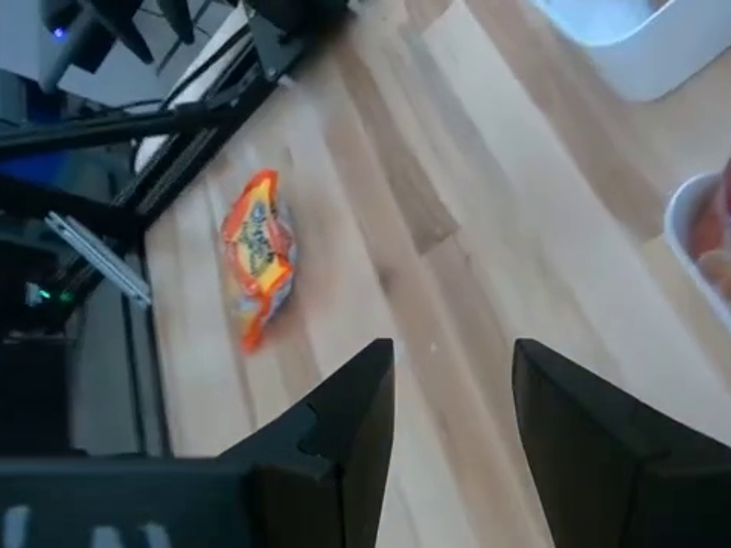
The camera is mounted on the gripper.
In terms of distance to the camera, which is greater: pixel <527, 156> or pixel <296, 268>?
pixel <296, 268>
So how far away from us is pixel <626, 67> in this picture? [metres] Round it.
0.26 meters
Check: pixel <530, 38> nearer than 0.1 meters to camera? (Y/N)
N
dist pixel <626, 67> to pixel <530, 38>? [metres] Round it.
0.11 meters
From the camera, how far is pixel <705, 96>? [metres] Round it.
0.27 meters
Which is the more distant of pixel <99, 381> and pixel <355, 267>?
pixel <99, 381>
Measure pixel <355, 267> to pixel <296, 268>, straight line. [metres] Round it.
0.07 meters
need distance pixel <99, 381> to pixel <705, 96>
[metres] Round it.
0.73 meters
